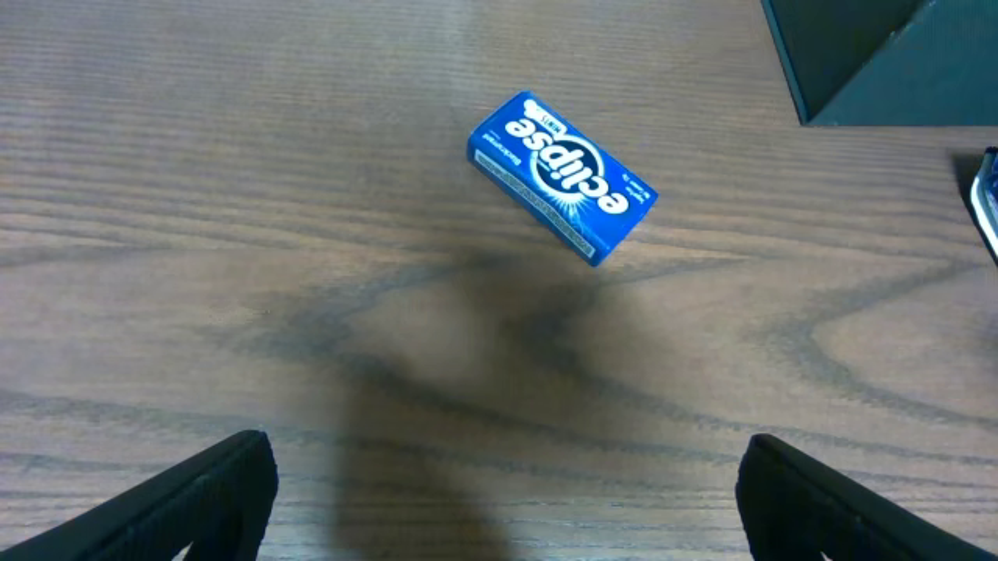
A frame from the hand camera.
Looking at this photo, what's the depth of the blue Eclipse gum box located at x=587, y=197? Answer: I'd say 0.206 metres.
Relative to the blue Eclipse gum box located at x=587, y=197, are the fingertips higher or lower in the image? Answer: The fingertips are lower in the image.
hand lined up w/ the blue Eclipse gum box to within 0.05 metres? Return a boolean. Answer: true
